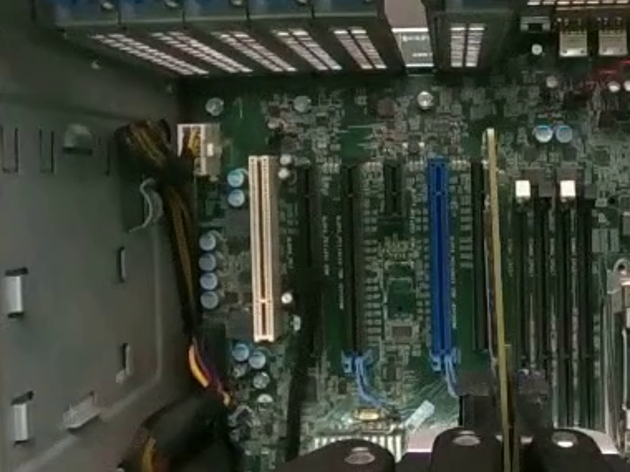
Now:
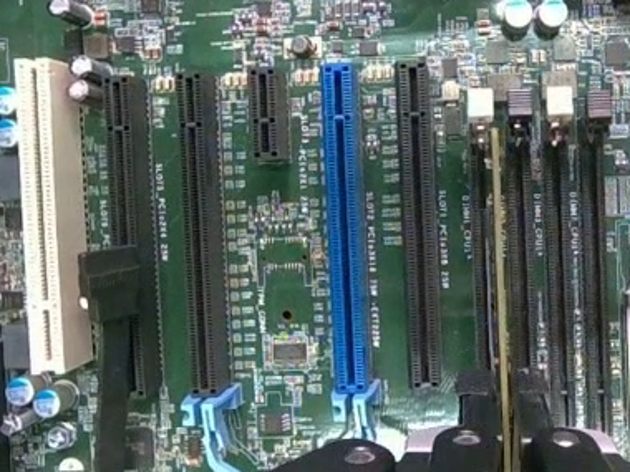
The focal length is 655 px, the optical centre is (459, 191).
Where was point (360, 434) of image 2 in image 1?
[448, 378]
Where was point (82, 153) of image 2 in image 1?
[278, 209]
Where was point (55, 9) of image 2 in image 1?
[271, 125]
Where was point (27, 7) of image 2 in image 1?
[245, 119]
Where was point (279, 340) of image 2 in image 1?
[395, 323]
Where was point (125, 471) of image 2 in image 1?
[301, 402]
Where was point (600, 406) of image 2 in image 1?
[587, 365]
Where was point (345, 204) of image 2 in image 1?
[441, 244]
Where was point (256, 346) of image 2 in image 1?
[381, 327]
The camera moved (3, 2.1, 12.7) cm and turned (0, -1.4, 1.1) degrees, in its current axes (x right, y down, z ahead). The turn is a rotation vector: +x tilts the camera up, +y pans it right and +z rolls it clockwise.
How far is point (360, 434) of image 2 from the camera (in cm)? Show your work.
In image 1: (448, 378)
Lens distortion: small
With the camera's turn undone = (448, 378) rotated by (0, 1.4, -1.1) degrees = (468, 378)
Disparity in x = 468 - 360 = 108 px
Pixels from centre = 468 - 459 = 9 px
Depth = (focal length * move right - pixels from centre * move ahead) / disparity = (655 * 3 - 9 * 12.7) / 108 = (1965 - 114.3) / 108 = 1850.7 / 108 = 17.1 cm
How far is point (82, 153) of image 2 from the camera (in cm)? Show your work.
In image 1: (278, 209)
Lens distortion: small
With the camera's turn undone = (278, 209) rotated by (0, 1.4, -1.1) degrees = (295, 212)
Disparity in x = 295 - 82 = 213 px
Pixels from centre = 295 - 459 = -164 px
Depth = (focal length * move right - pixels from centre * move ahead) / disparity = (655 * 3 - (-164) * 12.7) / 213 = (1965 - (-2082.8)) / 213 = 4047.8 / 213 = 19.0 cm
